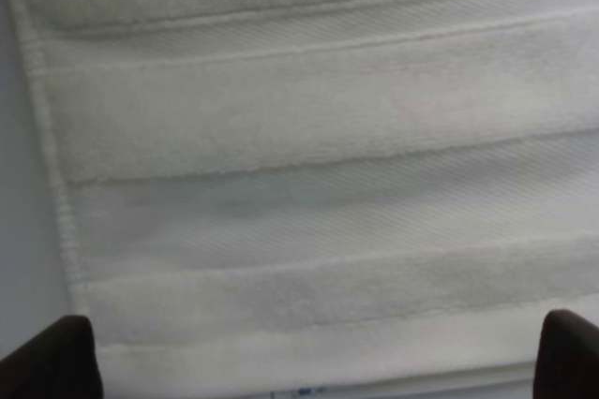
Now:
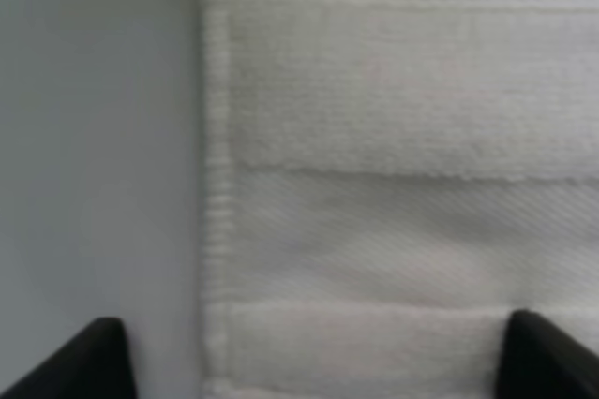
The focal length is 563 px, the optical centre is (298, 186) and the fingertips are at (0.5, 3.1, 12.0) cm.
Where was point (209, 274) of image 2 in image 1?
[66, 263]
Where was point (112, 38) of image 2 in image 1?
out of view
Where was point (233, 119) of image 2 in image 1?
[58, 152]
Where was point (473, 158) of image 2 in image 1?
[222, 158]
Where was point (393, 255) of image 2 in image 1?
[195, 233]
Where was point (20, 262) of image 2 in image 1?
out of view
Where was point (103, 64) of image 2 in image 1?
out of view
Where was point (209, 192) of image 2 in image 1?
[55, 205]
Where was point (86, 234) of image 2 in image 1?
out of view
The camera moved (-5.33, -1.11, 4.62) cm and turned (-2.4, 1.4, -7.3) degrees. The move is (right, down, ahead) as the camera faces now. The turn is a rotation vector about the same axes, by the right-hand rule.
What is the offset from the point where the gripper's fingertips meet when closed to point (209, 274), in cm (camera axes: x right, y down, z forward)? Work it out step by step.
In image 1: (66, 263)
Lens distortion: small
With the camera's turn undone = (66, 263) rotated by (2.4, -1.4, 7.3) degrees = (44, 209)
Parallax in x = 44 − 209 = -165 px
Pixels from centre = 44 − 298 = -254 px
Depth = (focal length × move right − pixels from centre × move ahead) ÷ parallax = (563 × (-5.33) − (-254) × 4.62) ÷ (-165) = (-3000.79 − (-1173.48)) ÷ (-165) = -1827.31 ÷ (-165) = 11.1 cm
Right of the camera = (x − centre x) × depth ÷ focal length = (209 − 298) × 11.1 ÷ 563 = -1.8 cm
Down from the camera = (y − centre y) × depth ÷ focal length = (274 − 186) × 11.1 ÷ 563 = 1.7 cm
From the fingertips = (right, down, depth) − fingertips = (-1.8, 1.7, 11.1) − (0.5, 3.1, 12.0) = (-2.3, -1.4, -0.9) cm
Between the fingers? maybe
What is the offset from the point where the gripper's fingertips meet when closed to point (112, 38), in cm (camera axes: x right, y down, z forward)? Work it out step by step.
In image 1: out of view, so can't triangulate
Depth ≈ 10.1 cm
Right of the camera = (x − centre x) × depth ÷ focal length = (112 − 298) × 10.1 ÷ 563 = -3.3 cm
Down from the camera = (y − centre y) × depth ÷ focal length = (38 − 186) × 10.1 ÷ 563 = -2.7 cm
From the fingertips = (right, down, depth) − fingertips = (-3.3, -2.7, 10.1) − (0.5, 3.1, 12.0) = (-3.8, -5.8, -1.9) cm
Between the fingers? no
